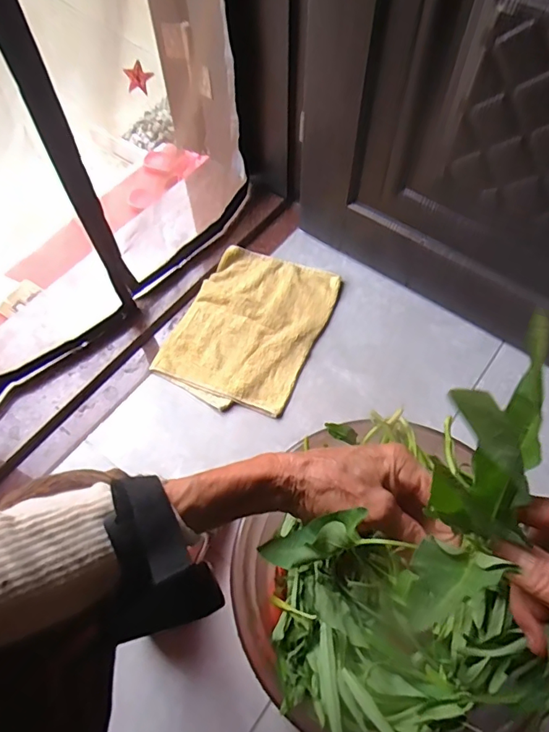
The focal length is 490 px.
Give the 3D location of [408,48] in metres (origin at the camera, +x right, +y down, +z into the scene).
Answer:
(0.176, -0.417, 0.645)

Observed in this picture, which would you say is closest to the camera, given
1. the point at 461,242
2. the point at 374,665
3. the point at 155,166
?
the point at 374,665

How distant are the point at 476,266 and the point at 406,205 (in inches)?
6.11

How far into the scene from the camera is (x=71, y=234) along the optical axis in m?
1.178

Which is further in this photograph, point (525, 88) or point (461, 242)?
point (461, 242)

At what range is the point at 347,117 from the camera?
2.513ft

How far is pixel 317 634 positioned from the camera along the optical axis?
500 millimetres

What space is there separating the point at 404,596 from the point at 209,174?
0.983 metres

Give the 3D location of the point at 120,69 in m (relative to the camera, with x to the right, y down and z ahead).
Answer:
(-0.213, -0.408, 0.677)

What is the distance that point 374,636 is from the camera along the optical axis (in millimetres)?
518

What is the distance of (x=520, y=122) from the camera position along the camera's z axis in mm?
626

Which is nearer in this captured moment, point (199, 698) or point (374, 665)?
point (374, 665)

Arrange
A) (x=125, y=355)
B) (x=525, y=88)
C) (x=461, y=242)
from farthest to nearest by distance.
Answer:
(x=125, y=355) → (x=461, y=242) → (x=525, y=88)

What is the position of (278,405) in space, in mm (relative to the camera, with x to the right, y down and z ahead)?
(7, 68, 843)

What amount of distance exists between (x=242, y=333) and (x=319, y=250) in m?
0.259

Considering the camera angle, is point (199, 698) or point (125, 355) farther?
point (125, 355)

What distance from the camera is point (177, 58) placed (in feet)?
3.276

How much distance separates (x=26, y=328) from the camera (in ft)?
3.004

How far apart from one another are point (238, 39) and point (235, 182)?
0.267 meters

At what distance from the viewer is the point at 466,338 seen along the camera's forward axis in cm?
91.9

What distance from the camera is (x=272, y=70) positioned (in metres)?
0.864

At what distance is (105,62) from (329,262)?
51.9 centimetres

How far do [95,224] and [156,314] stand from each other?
0.766 feet
